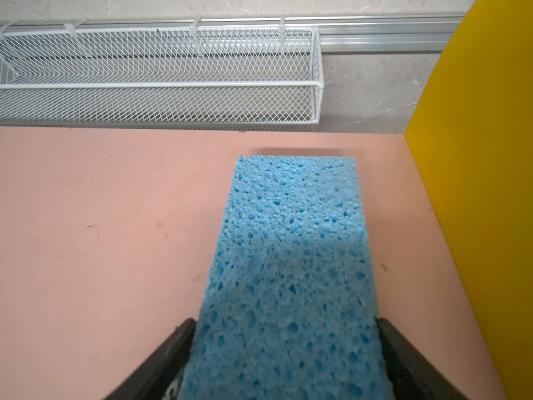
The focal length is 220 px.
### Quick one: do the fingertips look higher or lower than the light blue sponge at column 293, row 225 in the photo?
lower

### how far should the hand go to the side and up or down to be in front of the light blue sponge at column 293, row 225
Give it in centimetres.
right 0.4; up 2.7

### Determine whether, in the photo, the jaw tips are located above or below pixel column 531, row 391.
above

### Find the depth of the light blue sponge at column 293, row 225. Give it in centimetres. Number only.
11.0

